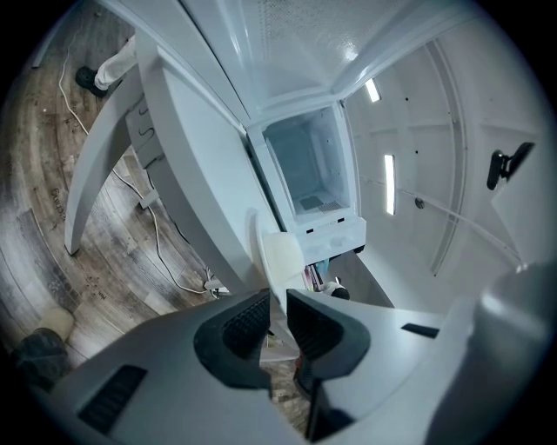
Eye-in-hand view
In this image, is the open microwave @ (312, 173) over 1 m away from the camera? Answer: No
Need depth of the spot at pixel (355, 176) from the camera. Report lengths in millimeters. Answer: 311
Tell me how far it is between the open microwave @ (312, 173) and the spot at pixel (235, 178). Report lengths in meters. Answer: 0.469
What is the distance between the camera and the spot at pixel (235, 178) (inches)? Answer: 6.0
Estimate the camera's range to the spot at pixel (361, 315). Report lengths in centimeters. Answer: 5.3
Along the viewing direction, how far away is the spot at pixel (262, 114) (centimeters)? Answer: 20.0
